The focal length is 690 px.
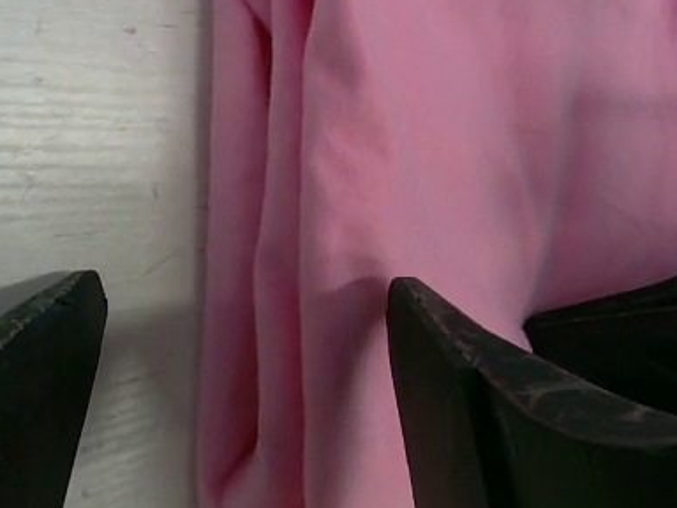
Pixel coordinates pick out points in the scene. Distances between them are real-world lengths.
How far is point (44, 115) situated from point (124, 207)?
0.088ft

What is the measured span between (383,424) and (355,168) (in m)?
0.059

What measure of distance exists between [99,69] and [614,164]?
19.1cm

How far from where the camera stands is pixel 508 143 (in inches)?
8.91

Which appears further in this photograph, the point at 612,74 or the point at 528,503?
the point at 612,74

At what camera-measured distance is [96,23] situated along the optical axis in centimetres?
14.5

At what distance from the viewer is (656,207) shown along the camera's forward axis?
275 millimetres

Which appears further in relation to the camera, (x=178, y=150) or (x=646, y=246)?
(x=646, y=246)

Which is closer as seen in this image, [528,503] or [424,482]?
[528,503]

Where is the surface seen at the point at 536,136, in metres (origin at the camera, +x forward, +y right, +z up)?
(0.237, 0.065, 0.039)

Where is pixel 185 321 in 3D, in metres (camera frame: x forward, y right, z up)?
(0.167, -0.037, -0.016)

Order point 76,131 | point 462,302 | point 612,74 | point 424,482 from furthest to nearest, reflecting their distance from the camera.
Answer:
point 612,74 → point 462,302 → point 76,131 → point 424,482

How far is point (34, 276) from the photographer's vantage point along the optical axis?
14.1cm

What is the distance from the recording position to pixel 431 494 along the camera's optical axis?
0.369 ft

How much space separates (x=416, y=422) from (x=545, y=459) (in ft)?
0.179

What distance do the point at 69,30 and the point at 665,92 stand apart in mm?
227

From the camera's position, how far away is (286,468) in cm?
15.7

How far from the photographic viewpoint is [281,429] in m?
0.157

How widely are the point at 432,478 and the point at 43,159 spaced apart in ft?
0.323

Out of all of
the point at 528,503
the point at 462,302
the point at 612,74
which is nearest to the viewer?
the point at 528,503

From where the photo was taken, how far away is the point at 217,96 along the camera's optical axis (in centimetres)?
16.5

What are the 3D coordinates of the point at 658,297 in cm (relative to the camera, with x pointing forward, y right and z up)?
(23.5, 10.2, -1.3)

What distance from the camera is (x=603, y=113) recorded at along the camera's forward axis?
0.843ft
